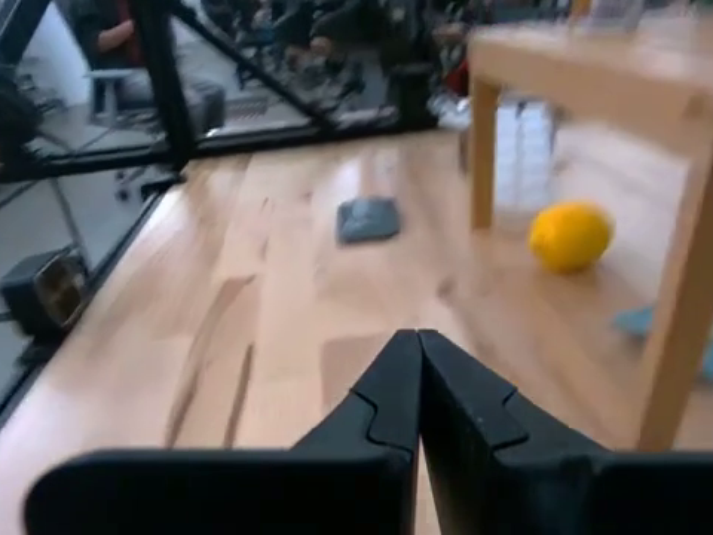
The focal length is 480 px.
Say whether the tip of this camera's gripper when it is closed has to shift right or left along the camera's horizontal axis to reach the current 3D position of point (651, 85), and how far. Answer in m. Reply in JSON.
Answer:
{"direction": "right", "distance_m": 0.089}

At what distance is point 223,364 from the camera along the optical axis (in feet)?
1.067

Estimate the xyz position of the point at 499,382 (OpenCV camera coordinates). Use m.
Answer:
(0.023, 0.018, 0.075)

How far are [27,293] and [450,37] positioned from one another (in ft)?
2.029

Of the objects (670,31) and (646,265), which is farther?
(646,265)

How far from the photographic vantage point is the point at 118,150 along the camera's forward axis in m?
0.772

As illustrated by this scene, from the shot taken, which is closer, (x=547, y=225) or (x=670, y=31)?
(x=670, y=31)

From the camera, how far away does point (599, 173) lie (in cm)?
53.3

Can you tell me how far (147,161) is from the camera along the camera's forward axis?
2.462 ft

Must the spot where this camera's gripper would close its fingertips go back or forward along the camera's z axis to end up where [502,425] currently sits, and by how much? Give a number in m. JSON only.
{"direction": "back", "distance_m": 0.047}

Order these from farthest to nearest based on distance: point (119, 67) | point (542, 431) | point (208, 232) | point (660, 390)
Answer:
point (119, 67)
point (208, 232)
point (660, 390)
point (542, 431)

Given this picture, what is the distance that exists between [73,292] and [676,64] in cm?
40.8

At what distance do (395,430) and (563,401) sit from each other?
0.781 ft

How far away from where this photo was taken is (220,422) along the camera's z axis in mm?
283

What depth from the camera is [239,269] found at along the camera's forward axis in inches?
16.93

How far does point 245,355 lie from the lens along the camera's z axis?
330mm

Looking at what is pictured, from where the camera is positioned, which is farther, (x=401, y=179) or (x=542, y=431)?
(x=401, y=179)

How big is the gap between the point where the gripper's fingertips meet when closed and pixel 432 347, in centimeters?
1.8

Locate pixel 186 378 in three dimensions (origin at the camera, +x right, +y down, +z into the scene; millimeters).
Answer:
(-110, 72, 318)

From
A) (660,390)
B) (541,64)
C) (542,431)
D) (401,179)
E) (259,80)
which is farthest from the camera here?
(259,80)

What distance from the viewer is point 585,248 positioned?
347 mm

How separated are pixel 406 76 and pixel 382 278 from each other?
0.434 meters

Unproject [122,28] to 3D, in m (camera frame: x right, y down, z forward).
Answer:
(-1.359, -1.387, 2.835)

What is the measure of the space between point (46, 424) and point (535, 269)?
350mm

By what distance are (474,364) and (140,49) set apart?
29.00 inches

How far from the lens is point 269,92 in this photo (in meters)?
0.714

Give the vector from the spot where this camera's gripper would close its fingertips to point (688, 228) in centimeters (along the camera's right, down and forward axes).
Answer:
(9.8, -3.1, 4.9)
